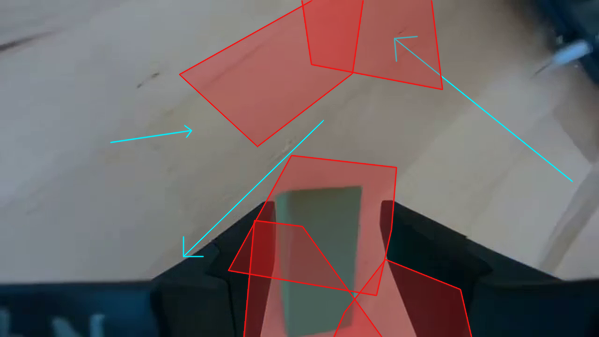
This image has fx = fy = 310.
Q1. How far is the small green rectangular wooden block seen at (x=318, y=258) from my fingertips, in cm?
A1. 2.3cm.

